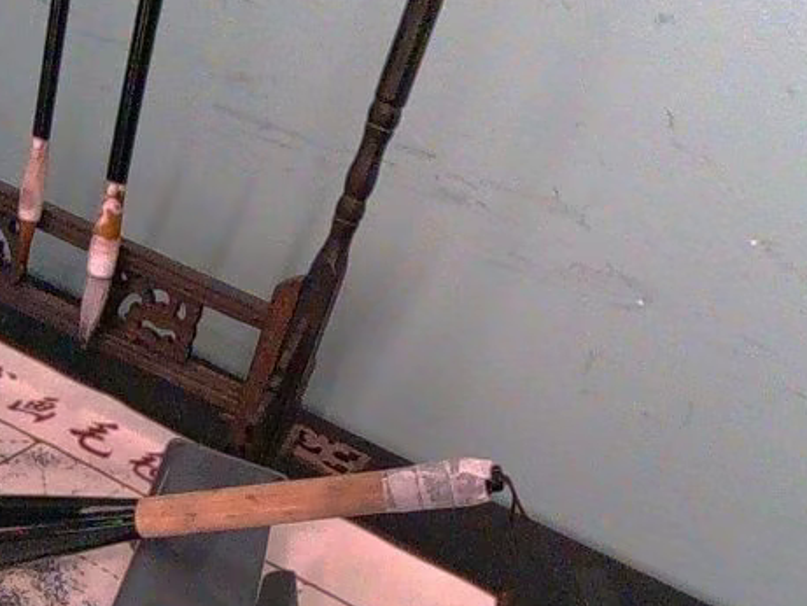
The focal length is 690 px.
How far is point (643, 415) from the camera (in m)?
0.406
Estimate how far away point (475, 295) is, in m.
0.409
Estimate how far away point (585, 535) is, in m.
0.445
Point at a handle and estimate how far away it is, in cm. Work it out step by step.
Location: (461, 482)
Opposite edges: (138, 515), (491, 480)
Size in pixels = sqrt((491 - 138)^2 + (515 - 480)^2) = 355 px
True size ≈ 11.2 cm
Distance = focal length * true size / size in pixels = 690 * 11.2 / 355 = 21.8 cm
